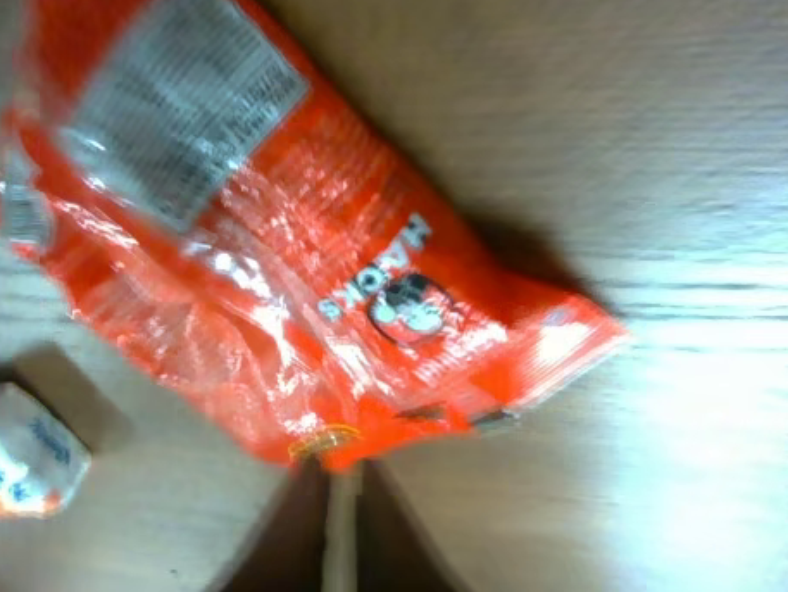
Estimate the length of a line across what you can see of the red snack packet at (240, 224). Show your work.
Actual size ≈ 13.0 cm
Opposite edges: (27, 31), (468, 431)
Size in pixels = sqrt((468 - 27)^2 + (431 - 31)^2) = 595 px
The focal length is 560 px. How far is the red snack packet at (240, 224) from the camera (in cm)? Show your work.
Depth = focal length * actual size / size in pixels = 560 * 13.0 / 595 = 12.2 cm
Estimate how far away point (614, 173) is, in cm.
12.6
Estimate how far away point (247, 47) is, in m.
0.104
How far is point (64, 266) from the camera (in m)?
0.135
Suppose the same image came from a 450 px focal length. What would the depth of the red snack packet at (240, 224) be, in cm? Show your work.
Depth = focal length * actual size / size in pixels = 450 * 13.0 / 595 = 9.8 cm
